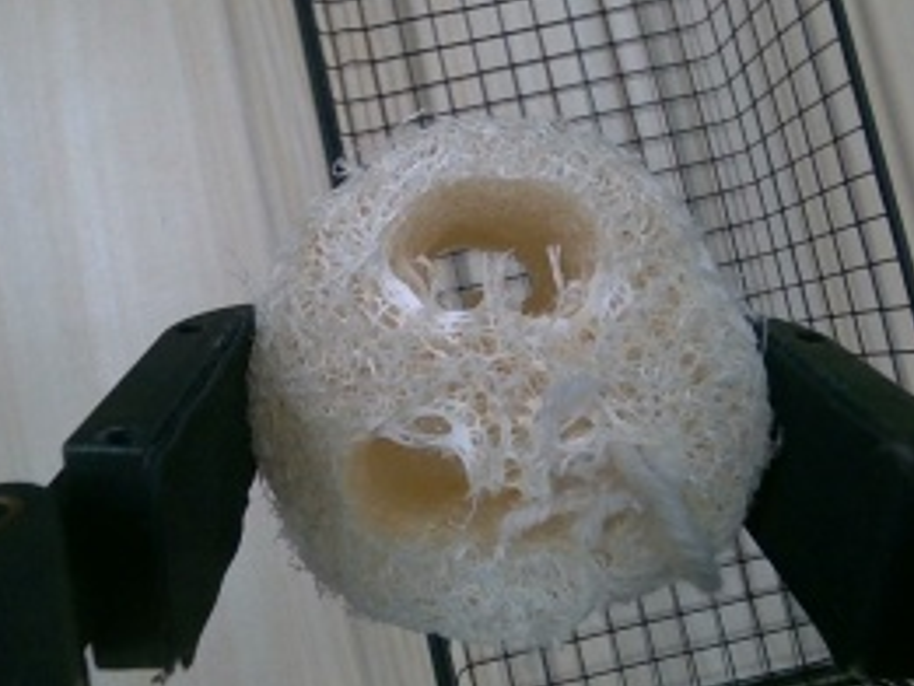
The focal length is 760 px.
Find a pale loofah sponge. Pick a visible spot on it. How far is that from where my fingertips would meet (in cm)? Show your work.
Where the fingertips would meet: pixel (472, 345), depth ≈ 11.2 cm
Pale loofah sponge: pixel (513, 446), depth ≈ 7.8 cm
Ahead = object depth − fingertip depth = 7.8 − 11.2 = -3.4 cm
Right of the fingertips ≈ 0.1 cm
Down from the fingertips ≈ 0.8 cm
Straight-line distance = √(ahead² + right² + down²) = √((-3.4)² + 0.1² + 0.8²) = 3.5 cm
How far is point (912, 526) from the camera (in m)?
0.07
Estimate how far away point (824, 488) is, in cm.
7.6
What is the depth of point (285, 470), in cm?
8.6
